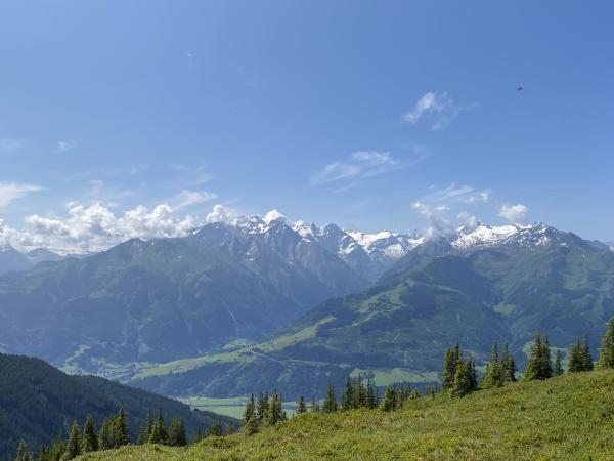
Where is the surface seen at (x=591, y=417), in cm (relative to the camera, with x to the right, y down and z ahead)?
(2860, 1874, 4716)

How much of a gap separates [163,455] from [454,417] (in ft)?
122

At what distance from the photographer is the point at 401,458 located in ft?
131

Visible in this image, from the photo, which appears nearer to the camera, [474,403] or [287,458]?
[287,458]

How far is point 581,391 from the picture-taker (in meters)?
57.2

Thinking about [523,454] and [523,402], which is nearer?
[523,454]

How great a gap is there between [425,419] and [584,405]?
62.9 feet

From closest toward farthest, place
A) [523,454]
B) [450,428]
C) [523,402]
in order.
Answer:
[523,454] < [450,428] < [523,402]

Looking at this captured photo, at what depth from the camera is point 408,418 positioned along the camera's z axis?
65.1 meters

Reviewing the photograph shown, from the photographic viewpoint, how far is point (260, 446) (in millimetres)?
55562

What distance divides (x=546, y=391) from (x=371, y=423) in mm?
25074

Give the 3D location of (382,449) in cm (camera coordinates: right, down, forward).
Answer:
(710, 2062, 4434)

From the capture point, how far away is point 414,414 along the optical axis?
68.1 metres

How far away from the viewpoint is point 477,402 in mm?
72438

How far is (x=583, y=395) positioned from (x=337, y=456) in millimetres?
31452

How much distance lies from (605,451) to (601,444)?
2.85 meters

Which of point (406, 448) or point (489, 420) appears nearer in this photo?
point (406, 448)

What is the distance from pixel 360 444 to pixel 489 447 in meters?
12.7

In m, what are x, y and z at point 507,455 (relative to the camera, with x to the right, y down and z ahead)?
(16.52, 18.55, 38.81)

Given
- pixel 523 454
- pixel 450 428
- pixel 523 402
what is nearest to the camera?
pixel 523 454

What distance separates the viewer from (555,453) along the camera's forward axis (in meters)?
37.9

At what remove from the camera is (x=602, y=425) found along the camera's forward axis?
44562mm

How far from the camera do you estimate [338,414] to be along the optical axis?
7606 centimetres
